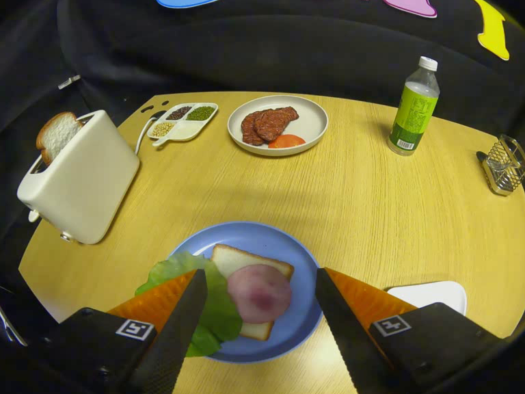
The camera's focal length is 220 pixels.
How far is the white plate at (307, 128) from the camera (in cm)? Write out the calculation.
Real size ≈ 20.0 cm
Edge pixels: (227, 125), (327, 125)
Apparent size = 327 − 227 = 100 px
Depth = focal length × real size ÷ apparent size = 220 × 20.0 ÷ 100 = 44.0 cm
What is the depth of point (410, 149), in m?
0.345
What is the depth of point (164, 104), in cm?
60.2
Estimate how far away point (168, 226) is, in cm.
31.5
